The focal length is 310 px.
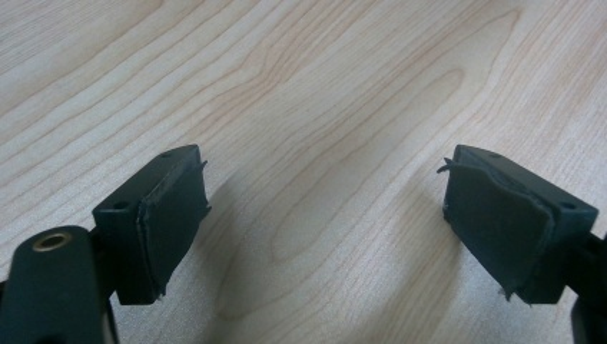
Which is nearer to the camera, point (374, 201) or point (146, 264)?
point (146, 264)

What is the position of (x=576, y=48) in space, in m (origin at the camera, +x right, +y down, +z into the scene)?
(0.120, -0.055, 0.136)

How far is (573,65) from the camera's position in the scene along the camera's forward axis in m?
0.132

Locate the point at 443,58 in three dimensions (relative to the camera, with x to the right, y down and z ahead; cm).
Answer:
(6.0, -4.9, 13.3)

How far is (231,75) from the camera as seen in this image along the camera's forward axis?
0.127 metres

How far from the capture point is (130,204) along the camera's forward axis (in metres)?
0.063

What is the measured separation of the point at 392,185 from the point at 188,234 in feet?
0.227

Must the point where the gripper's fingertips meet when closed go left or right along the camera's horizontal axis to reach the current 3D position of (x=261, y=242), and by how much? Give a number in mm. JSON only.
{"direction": "left", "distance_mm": 24}

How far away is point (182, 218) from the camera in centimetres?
7.8

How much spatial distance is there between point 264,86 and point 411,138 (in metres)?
0.061

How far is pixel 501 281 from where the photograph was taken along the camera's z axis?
0.073 m

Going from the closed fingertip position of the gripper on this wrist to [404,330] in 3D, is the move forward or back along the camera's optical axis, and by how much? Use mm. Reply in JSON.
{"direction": "back", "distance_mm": 19}

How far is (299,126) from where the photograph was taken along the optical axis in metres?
0.119

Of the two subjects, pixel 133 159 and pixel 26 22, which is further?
pixel 26 22

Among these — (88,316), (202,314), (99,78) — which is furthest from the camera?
(99,78)

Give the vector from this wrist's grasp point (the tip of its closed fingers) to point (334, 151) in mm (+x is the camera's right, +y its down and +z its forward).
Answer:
(1, -10, 3)

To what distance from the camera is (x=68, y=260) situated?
0.056 metres

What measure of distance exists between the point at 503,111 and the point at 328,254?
0.296 feet

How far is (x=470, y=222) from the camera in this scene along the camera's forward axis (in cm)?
8.2

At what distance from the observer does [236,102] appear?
0.122 metres

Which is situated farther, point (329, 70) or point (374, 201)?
point (329, 70)

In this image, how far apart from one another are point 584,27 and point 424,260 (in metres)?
0.135

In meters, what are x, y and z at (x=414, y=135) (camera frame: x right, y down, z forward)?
(0.042, -0.014, 0.118)

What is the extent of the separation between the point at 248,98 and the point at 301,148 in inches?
1.20

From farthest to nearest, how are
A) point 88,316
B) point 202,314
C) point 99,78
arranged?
point 99,78 → point 202,314 → point 88,316

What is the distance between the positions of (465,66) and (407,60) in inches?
0.98

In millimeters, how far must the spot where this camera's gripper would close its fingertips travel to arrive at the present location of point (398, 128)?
33
